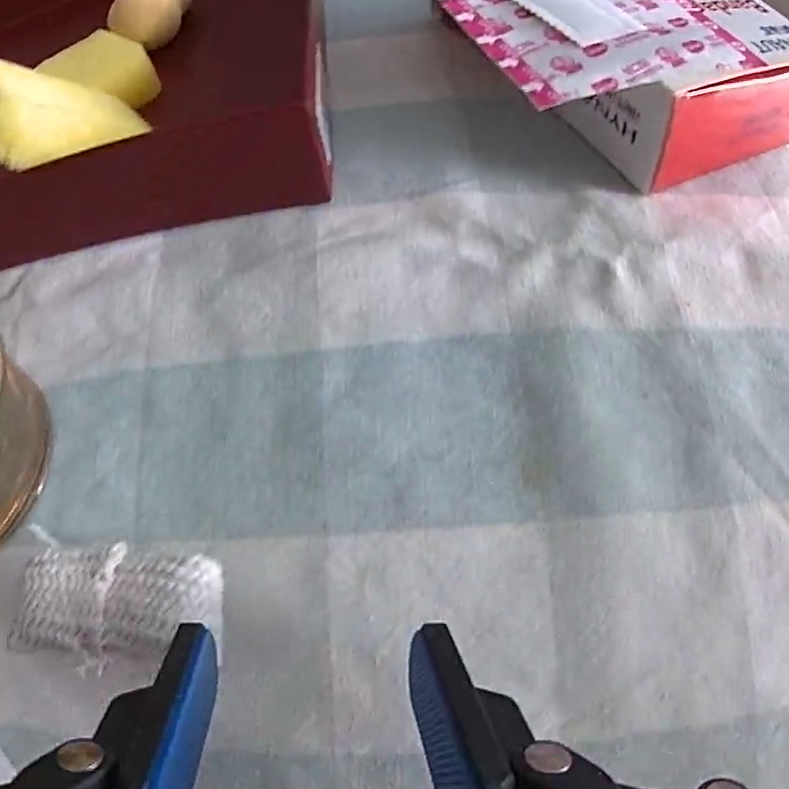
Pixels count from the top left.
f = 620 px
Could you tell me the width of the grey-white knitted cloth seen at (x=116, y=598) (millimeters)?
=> 26 millimeters or so.
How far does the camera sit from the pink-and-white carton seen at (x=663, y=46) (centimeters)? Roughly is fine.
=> Estimated at 13 centimeters.
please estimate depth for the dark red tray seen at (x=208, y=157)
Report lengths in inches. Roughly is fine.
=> 6 inches, roughly.
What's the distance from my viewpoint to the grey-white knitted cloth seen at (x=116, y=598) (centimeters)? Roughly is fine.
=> Roughly 14 centimeters.
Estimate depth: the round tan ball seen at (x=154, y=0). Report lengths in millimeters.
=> I'd say 212 millimeters.
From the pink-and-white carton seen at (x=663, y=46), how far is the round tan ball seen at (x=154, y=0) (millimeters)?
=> Just about 215 millimeters.
